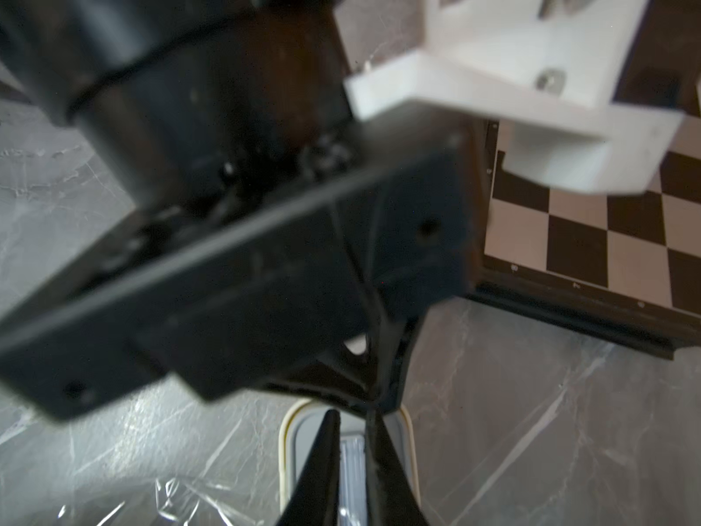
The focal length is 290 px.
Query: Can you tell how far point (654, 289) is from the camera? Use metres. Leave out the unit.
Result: 0.169
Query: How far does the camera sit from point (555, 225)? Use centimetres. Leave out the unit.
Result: 17.9
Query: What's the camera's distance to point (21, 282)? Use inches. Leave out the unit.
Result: 7.5
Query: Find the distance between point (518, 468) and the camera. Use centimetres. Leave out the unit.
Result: 17.3
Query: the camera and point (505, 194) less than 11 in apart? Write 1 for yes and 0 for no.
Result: 1
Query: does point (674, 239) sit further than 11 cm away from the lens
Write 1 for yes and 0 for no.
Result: 1
